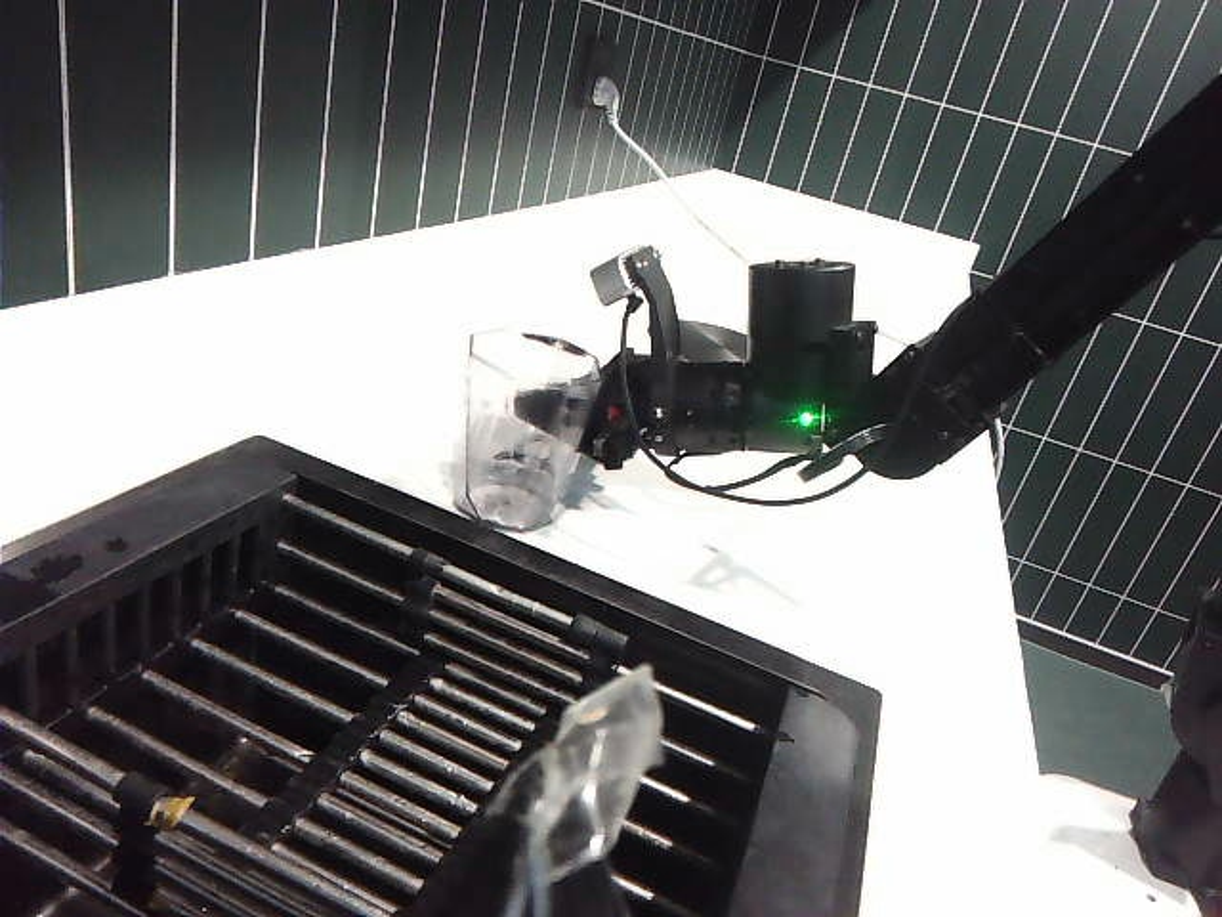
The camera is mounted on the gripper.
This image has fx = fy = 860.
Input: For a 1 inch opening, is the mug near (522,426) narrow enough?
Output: No
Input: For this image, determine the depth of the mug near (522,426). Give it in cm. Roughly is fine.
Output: About 48 centimetres from the camera.
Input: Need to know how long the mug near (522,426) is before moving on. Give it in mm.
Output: I'd put the mug near (522,426) at 121 millimetres.
